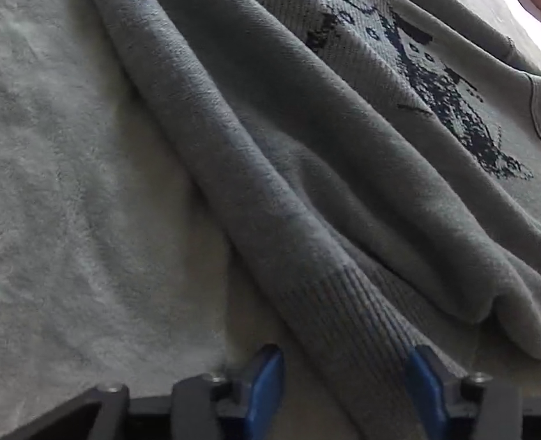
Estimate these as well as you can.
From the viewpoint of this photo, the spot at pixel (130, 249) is 15 centimeters away.
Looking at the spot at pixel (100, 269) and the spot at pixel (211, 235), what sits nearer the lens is the spot at pixel (100, 269).
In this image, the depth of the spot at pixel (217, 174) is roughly 16 centimeters.
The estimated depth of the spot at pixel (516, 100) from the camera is 40 centimeters.
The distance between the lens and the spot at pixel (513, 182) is 32 centimeters.
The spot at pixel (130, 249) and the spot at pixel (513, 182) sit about 29 centimeters from each other.
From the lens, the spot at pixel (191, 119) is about 17 centimeters away.
